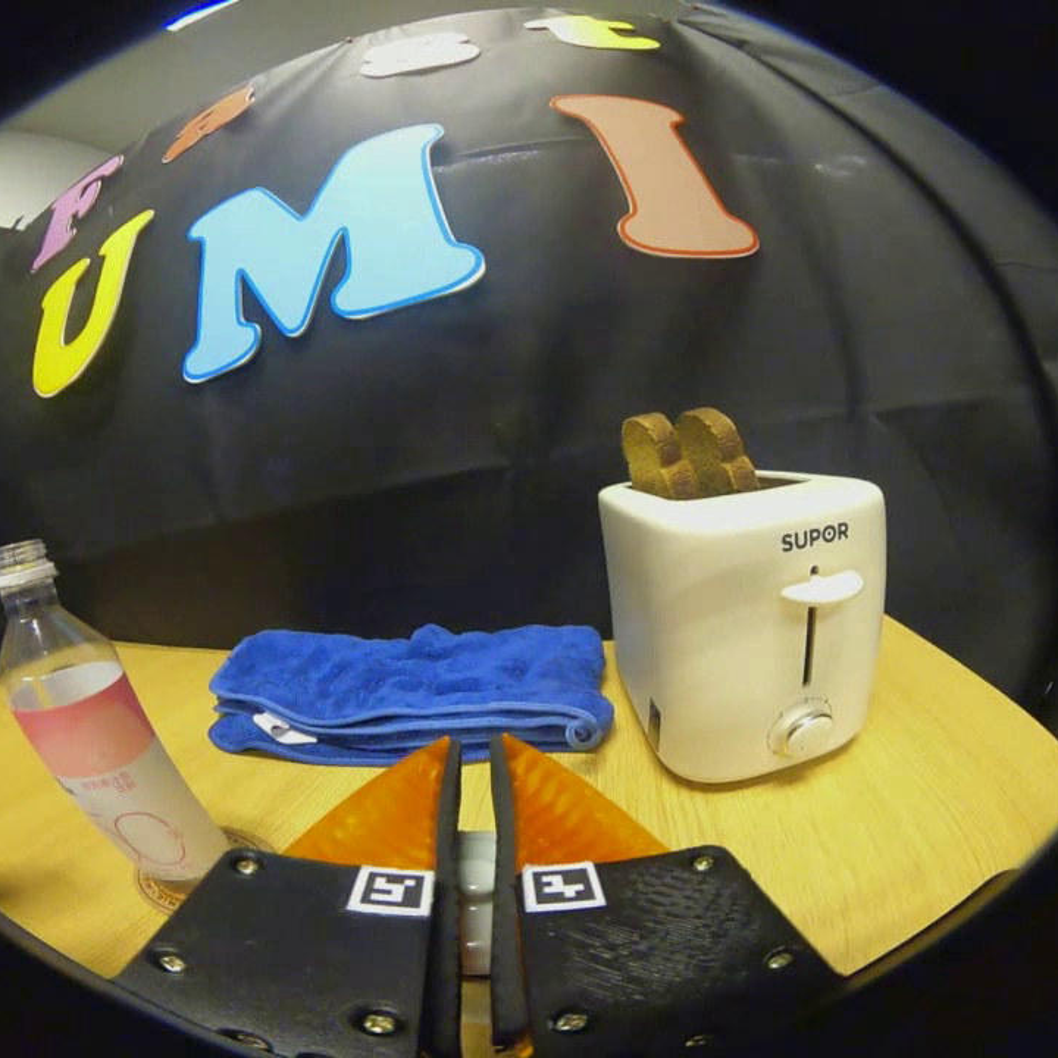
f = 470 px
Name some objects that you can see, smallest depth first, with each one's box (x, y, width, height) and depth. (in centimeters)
1. white toaster: [598, 472, 288, 311]; 17.0 cm
2. toasted bread slice: [674, 407, 86, 90]; 25.1 cm
3. toasted bread slice: [622, 413, 79, 87]; 25.5 cm
4. blue towel: [209, 625, 404, 141]; 31.4 cm
5. blue letter cutout: [182, 123, 303, 261]; 36.3 cm

